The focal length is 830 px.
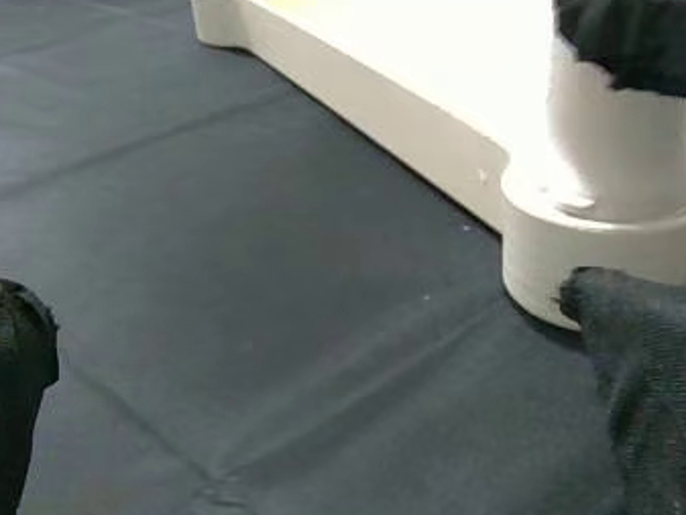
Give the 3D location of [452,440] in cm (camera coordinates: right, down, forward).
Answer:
(2.6, 4.5, 20.7)

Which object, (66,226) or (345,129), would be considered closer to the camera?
(66,226)

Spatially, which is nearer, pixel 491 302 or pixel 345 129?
pixel 491 302

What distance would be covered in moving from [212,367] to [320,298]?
0.04m

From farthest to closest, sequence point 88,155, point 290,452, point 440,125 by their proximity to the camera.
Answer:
point 88,155 > point 440,125 > point 290,452

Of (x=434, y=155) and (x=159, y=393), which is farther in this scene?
(x=434, y=155)

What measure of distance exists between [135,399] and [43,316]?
13.4 cm

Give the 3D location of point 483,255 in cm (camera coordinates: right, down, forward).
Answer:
(4.5, -0.1, 27.9)

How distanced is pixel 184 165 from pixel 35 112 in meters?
0.12

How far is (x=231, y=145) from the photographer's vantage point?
14.41 inches

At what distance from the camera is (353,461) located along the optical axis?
202 millimetres

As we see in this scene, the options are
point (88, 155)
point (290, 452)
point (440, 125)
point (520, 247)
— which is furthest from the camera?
point (88, 155)

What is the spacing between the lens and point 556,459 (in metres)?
0.20

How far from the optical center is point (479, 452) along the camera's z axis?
0.20m

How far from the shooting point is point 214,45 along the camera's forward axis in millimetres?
493

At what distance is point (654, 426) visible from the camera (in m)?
0.09

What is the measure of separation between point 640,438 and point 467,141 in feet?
0.69

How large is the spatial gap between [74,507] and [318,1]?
348mm

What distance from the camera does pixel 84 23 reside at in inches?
21.93

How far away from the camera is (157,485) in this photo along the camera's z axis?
19.6cm

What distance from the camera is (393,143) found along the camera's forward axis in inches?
13.43

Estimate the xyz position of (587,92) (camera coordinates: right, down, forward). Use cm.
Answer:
(6.1, -4.2, 21.4)

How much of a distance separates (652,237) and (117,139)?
0.25m
